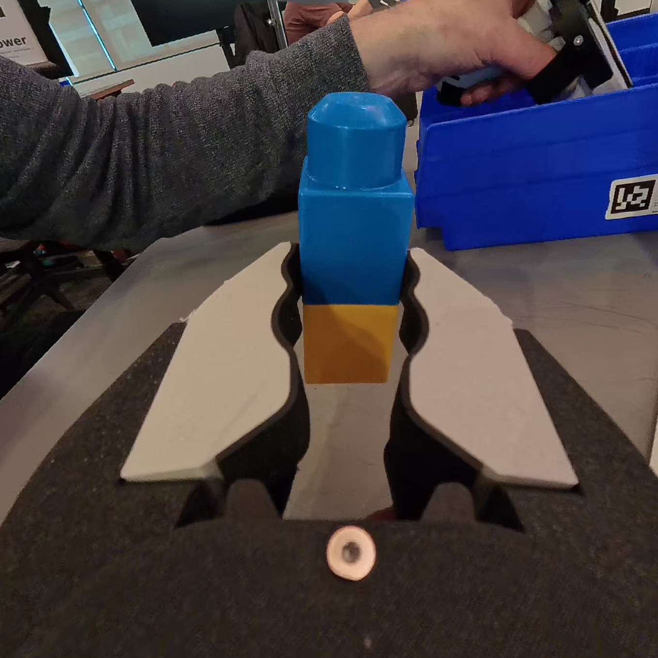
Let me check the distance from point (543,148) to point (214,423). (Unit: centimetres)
24.8 centimeters
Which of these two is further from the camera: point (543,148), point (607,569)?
Point (543,148)
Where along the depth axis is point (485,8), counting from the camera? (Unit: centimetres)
23.5 centimeters
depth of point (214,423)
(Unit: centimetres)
7.3 centimeters
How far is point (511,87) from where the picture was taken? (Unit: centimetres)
28.9 centimeters
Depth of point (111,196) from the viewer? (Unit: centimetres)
35.5 centimeters
